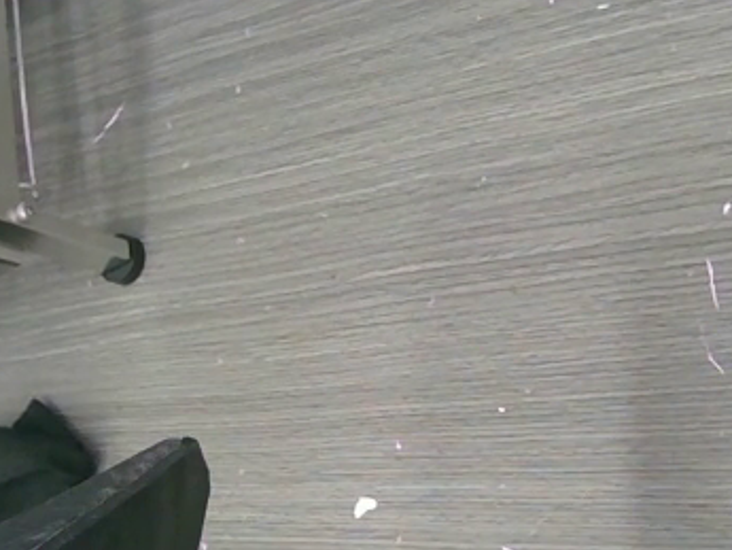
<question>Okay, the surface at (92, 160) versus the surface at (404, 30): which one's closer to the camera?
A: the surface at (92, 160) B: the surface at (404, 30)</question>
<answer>B</answer>
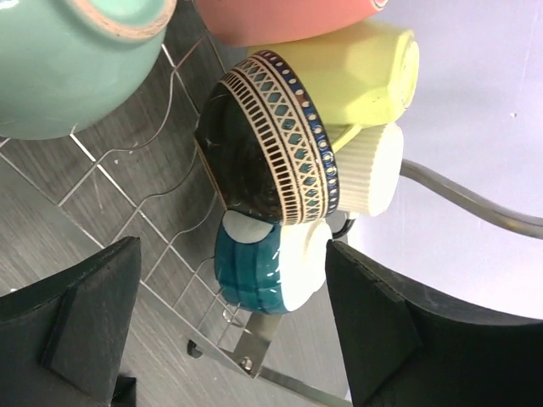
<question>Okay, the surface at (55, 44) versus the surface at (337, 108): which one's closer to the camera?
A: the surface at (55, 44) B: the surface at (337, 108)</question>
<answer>A</answer>
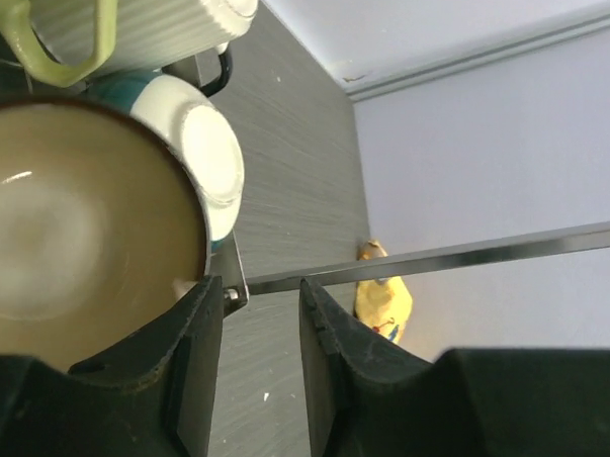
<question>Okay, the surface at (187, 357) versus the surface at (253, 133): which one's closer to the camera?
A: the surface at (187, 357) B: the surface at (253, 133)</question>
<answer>A</answer>
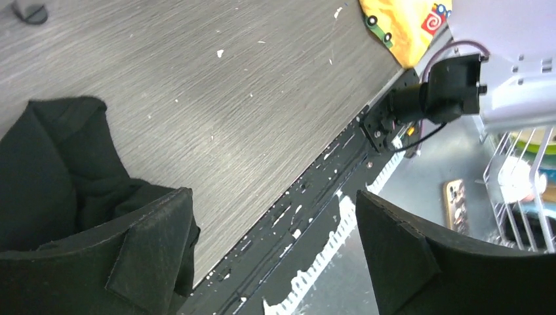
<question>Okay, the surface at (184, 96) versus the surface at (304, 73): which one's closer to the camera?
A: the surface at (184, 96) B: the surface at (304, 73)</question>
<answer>A</answer>
